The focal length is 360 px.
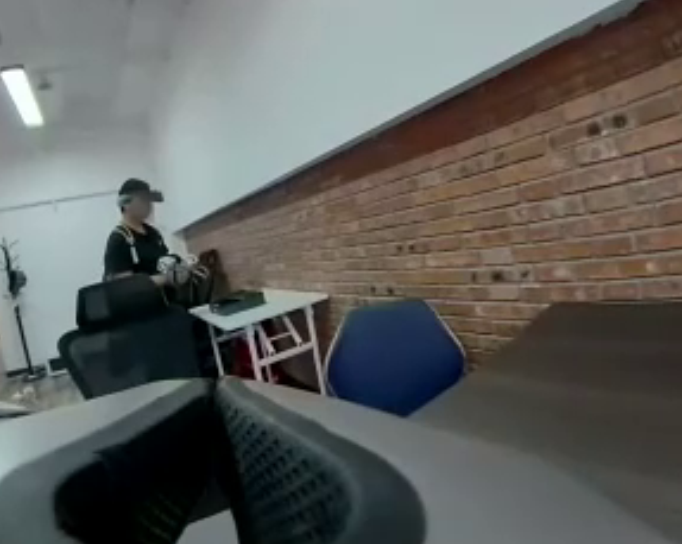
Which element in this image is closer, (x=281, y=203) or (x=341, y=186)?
(x=341, y=186)

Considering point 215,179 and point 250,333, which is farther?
point 215,179

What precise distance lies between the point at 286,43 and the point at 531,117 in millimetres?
1179

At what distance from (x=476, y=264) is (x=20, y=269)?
4761mm

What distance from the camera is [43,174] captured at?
3397 millimetres

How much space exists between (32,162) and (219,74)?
3296 mm

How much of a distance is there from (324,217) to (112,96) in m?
3.444

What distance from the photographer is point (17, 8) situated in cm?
118.0

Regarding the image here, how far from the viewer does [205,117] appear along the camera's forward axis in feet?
8.455

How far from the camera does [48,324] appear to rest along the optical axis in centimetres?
348.4

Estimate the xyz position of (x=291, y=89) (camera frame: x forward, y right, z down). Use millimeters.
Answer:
(1649, -208, -910)

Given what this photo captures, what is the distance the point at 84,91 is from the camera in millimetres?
3026

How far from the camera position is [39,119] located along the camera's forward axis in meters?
2.707

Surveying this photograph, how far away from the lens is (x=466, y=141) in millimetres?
1250

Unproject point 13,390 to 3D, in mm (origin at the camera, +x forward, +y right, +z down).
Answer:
(2957, -3537, 1596)

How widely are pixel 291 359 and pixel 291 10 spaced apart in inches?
93.58

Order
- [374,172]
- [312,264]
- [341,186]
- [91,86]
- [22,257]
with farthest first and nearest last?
[22,257] > [91,86] > [312,264] > [341,186] > [374,172]

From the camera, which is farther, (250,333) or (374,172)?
(250,333)

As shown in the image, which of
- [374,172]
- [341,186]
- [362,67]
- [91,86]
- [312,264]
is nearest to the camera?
[362,67]

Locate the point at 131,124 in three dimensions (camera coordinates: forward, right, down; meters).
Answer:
(4.052, -2.802, -2.014)

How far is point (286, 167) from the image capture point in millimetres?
1900

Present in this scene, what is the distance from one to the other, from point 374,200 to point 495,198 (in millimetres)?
588

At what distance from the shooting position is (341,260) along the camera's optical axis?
6.579ft
